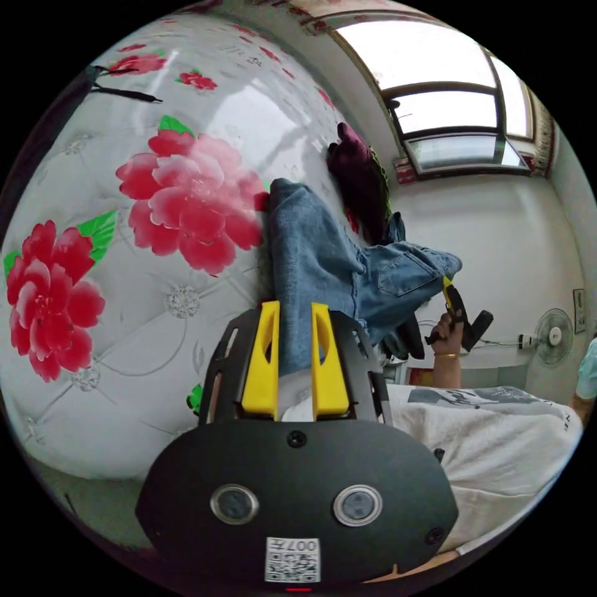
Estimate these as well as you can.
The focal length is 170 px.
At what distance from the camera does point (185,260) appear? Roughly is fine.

16 centimeters

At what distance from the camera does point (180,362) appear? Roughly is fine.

15 centimeters

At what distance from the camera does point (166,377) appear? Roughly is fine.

13 centimeters

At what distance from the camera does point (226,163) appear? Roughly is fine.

19 centimeters

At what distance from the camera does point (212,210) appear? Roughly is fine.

18 centimeters

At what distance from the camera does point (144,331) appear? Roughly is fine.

12 centimeters

